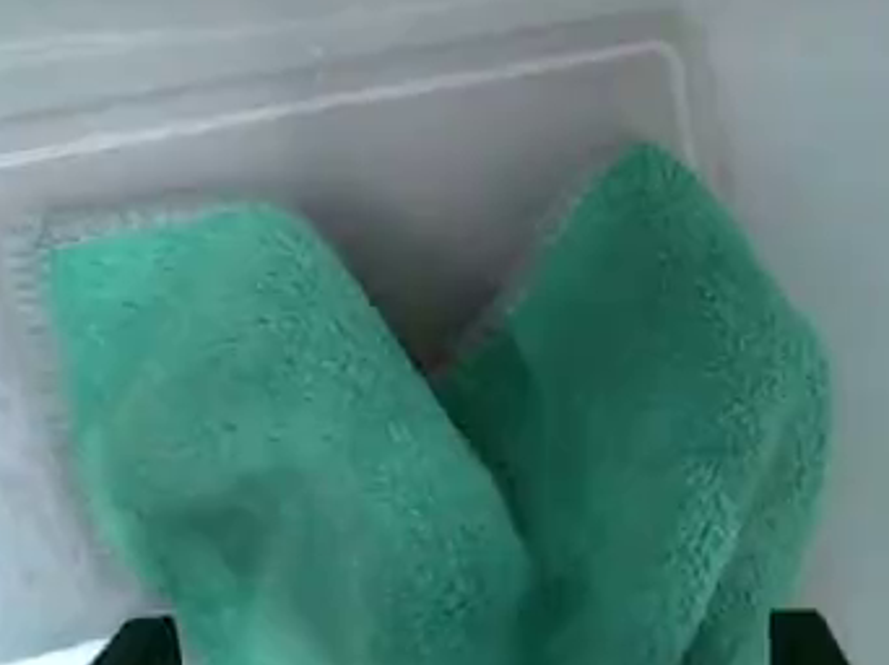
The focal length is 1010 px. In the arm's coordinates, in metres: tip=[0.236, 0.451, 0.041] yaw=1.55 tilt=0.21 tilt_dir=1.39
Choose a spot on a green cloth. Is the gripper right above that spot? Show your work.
Green cloth: at (461, 497)
Where the gripper would land: (484, 621)
Gap right in the picture: about -0.003 m
Gap up in the picture: about 0.022 m
Picture right, in the arm's axes = (cos(yaw), sin(yaw)) = (cos(1.55), sin(1.55)) = (0.021, 1.000)
Picture up, in the arm's axes = (-sin(yaw), cos(yaw)) = (-1.000, 0.021)
Move = gap right * picture right + gap up * picture up = -0.003 * (0.021, 1.000) + 0.022 * (-1.000, 0.021) = (-0.022, -0.003) m
Target = tip + move = (0.236, 0.451) + (-0.022, -0.003) = (0.214, 0.448) m
Length of the move = sqrt((-0.022)^2 + (-0.003)^2) = 0.022 m
Lined up (within 0.02 m)? 0.022 >= 0.02, so no
